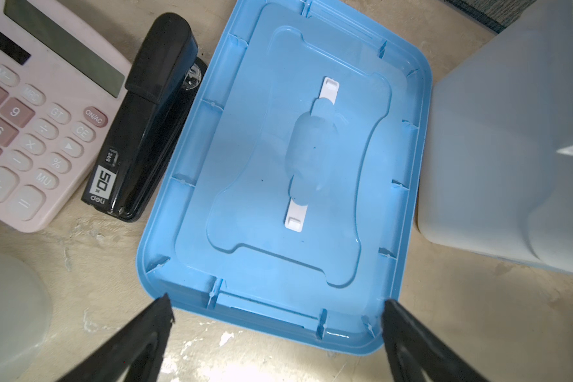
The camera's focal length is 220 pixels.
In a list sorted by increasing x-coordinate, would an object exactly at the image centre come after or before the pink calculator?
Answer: after
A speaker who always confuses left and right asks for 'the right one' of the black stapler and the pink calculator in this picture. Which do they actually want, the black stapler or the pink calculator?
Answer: the pink calculator
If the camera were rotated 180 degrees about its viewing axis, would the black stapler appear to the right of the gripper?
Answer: yes
